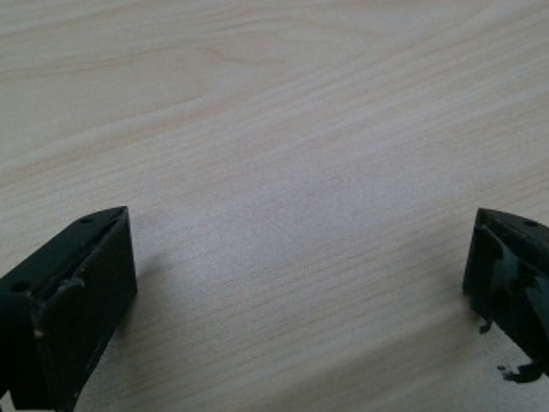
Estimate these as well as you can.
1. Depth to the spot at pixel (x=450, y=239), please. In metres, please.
0.108
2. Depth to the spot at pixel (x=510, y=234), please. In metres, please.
0.075
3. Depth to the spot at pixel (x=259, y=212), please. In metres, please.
0.112
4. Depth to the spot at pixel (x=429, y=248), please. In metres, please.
0.107
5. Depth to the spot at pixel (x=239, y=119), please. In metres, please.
0.127
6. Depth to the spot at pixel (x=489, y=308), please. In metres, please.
0.081
